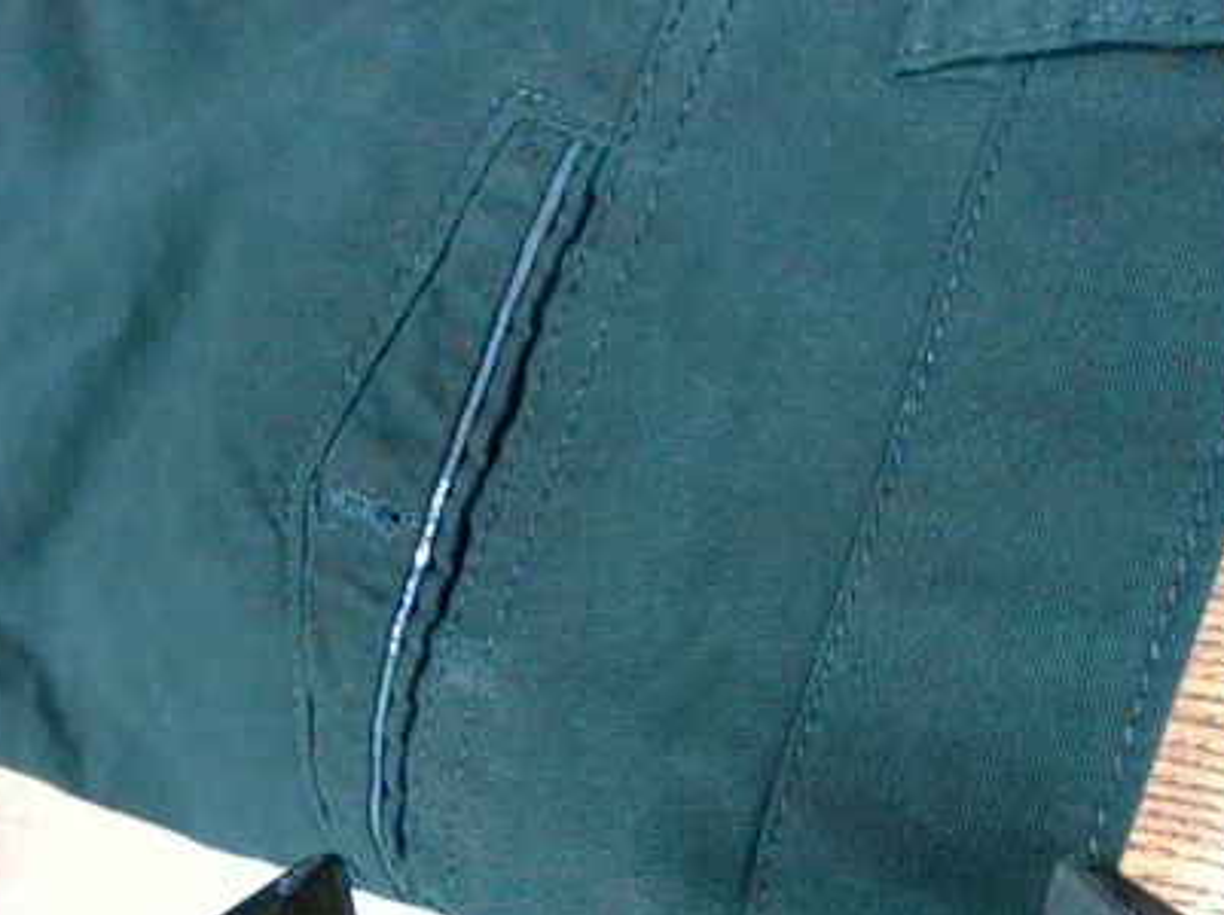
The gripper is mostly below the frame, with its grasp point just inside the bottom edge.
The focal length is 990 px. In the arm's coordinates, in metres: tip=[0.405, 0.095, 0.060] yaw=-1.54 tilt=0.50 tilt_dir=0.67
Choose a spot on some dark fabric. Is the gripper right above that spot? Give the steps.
Dark fabric: at (676, 645)
Spot straight below the gripper: (795, 819)
Gap right in the picture: about -0.017 m
Gap up in the picture: about 0.021 m
Picture right, in the arm's axes = (cos(yaw), sin(yaw)) = (cos(-1.54), sin(-1.54)) = (0.031, -1.000)
Picture up, in the arm's axes = (-sin(yaw), cos(yaw)) = (1.000, 0.031)
Move = gap right * picture right + gap up * picture up = -0.017 * (0.031, -1.000) + 0.021 * (1.000, 0.031) = (0.020, 0.018) m
Goal = tip + move = (0.405, 0.095) + (0.020, 0.018) = (0.425, 0.113) m
Distance to move = sqrt(0.020^2 + 0.018^2) = 0.027 m
Lined up (within 0.02 m)? 0.027 >= 0.02, so no
